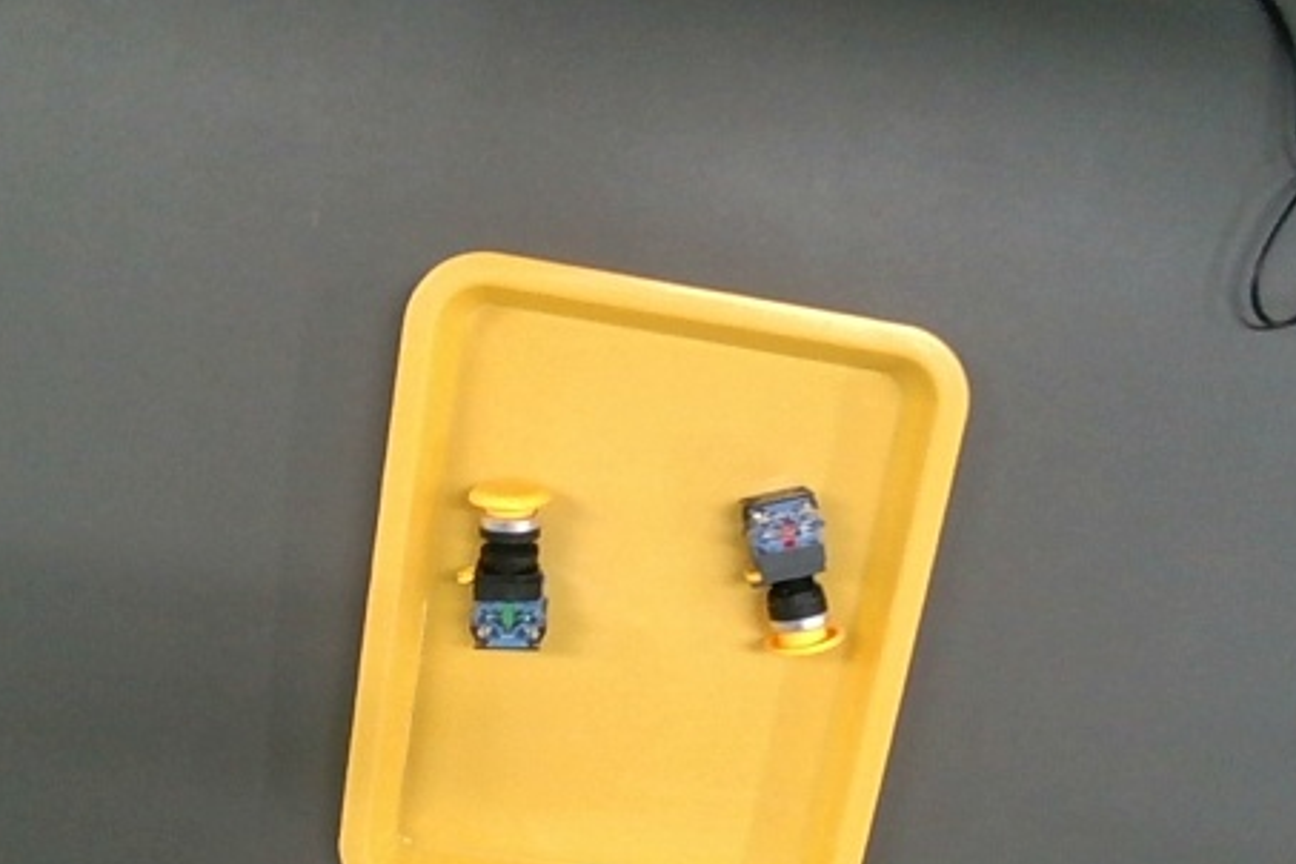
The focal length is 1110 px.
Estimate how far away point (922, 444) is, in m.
0.52
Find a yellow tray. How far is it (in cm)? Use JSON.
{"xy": [662, 785], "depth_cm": 58.3}
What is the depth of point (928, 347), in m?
0.51
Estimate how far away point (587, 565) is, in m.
0.56
